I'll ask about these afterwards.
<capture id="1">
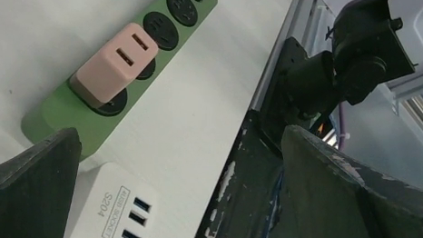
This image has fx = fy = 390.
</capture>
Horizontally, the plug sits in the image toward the left.
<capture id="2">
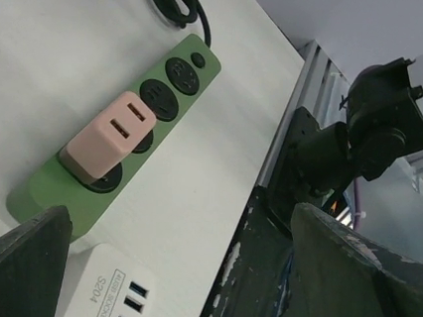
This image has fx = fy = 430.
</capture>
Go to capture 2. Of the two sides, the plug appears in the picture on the left.
